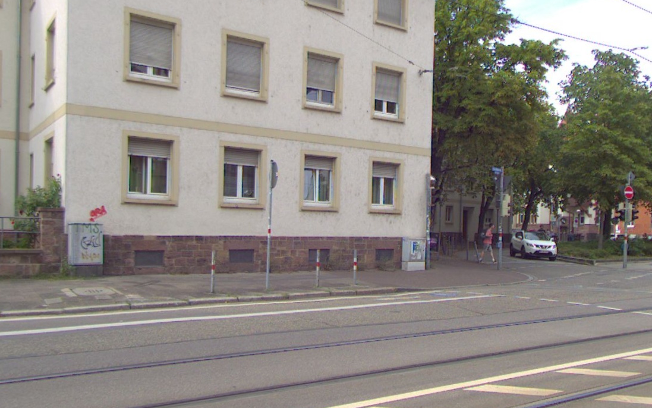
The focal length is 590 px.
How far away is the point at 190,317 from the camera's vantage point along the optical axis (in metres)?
8.73

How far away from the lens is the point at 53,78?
14.8 metres

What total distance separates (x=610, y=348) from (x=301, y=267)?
1075 cm

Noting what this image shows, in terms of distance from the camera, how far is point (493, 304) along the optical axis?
11076mm

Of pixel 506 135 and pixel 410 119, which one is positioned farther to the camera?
pixel 506 135

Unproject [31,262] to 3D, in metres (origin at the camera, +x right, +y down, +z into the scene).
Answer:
(-6.92, 1.32, 13.54)

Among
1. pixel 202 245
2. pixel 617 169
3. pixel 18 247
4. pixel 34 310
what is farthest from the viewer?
pixel 617 169

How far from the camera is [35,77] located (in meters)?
17.2

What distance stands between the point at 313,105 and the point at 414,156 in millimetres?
4455

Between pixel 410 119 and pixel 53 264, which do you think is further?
pixel 410 119

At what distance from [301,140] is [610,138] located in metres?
24.1

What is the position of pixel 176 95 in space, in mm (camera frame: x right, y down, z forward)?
(-3990, -2771, 15671)

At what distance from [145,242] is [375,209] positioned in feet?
25.8

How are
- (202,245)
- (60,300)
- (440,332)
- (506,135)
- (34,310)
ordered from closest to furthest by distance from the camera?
(440,332), (34,310), (60,300), (202,245), (506,135)

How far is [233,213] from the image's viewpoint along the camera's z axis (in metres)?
16.7

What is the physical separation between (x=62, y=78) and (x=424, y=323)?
10.4 meters

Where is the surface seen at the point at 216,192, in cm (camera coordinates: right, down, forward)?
(-309, -31, 1634)

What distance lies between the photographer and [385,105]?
23415 millimetres

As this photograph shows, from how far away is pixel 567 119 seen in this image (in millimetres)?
38097

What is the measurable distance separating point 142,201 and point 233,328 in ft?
26.7

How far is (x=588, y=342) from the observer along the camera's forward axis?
7.70 metres

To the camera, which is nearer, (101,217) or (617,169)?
(101,217)

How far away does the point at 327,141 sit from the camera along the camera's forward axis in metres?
18.6
